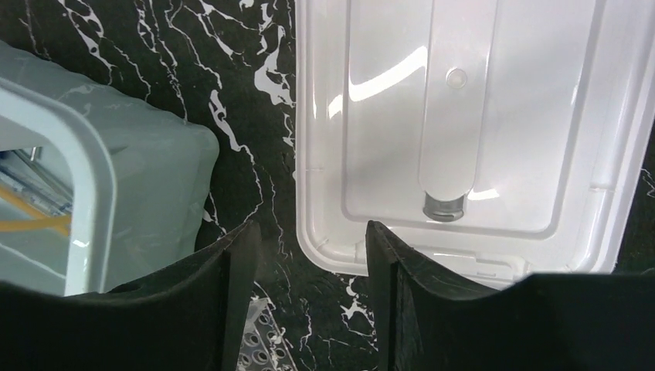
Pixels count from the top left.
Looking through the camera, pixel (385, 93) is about 9.4 in away.
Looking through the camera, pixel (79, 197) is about 5.5 in away.
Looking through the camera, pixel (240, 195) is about 11.4 in away.
